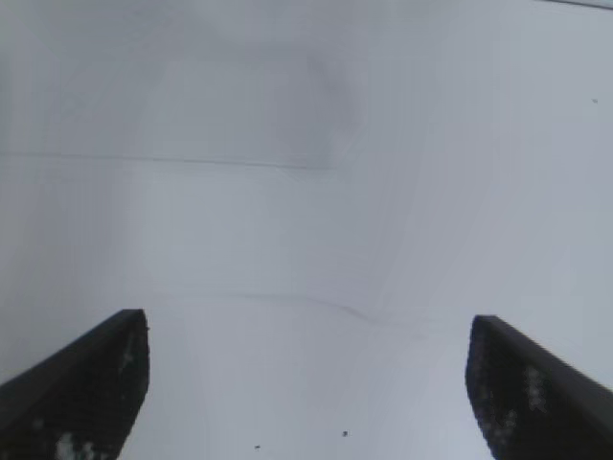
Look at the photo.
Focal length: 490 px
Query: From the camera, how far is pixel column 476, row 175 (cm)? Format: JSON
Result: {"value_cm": 25.8}
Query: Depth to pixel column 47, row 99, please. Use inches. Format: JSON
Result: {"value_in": 10.4}
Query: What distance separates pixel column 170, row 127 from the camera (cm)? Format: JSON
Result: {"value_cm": 26.3}
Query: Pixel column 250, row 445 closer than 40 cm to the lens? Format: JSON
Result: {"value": true}
